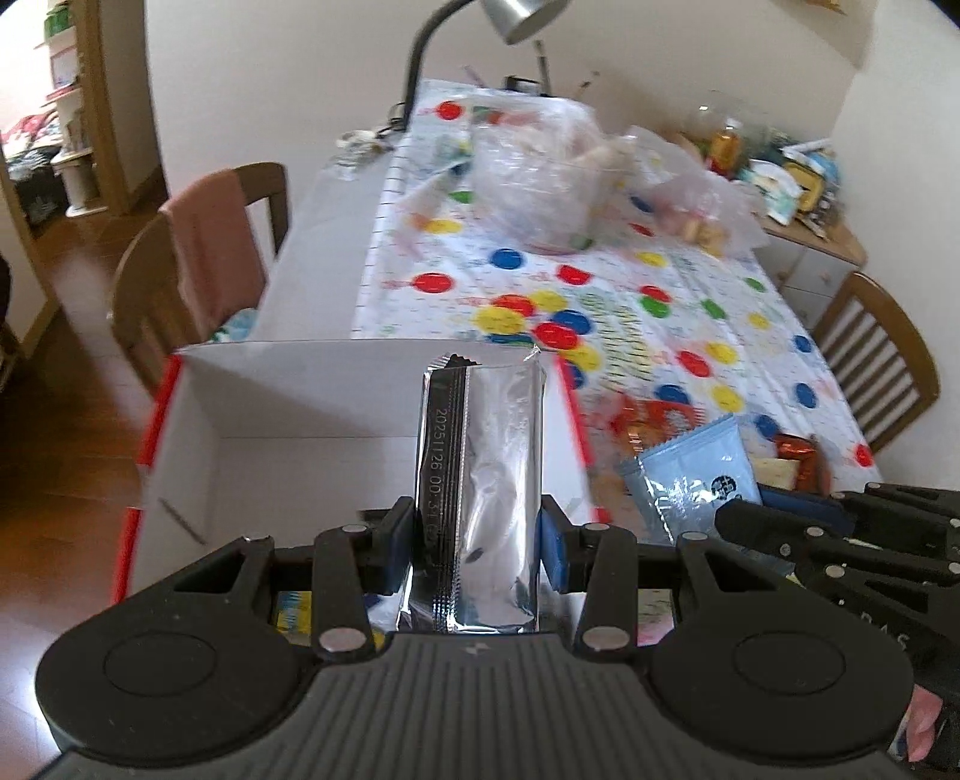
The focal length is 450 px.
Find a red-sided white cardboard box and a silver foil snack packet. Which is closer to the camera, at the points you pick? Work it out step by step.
Red-sided white cardboard box: pixel (278, 440), depth ~ 35.1 cm
Silver foil snack packet: pixel (481, 415), depth ~ 15.1 cm
Comparison: 15.1 < 35.1
Answer: silver foil snack packet
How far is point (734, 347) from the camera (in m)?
0.525
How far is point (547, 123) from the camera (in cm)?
49.9
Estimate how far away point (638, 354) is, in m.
0.485
